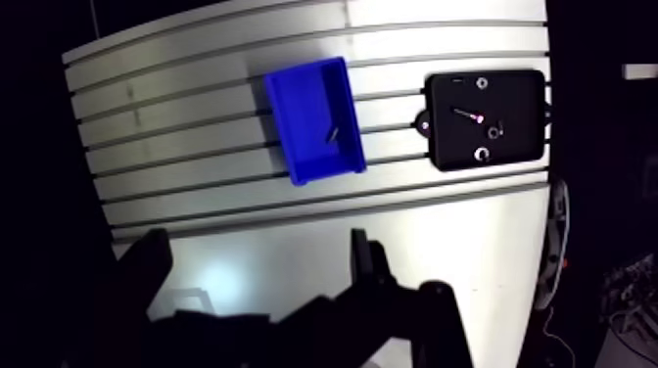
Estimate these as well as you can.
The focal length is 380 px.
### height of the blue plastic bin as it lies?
about 5.9 cm

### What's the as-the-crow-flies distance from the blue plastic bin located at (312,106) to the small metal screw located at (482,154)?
about 27.7 cm

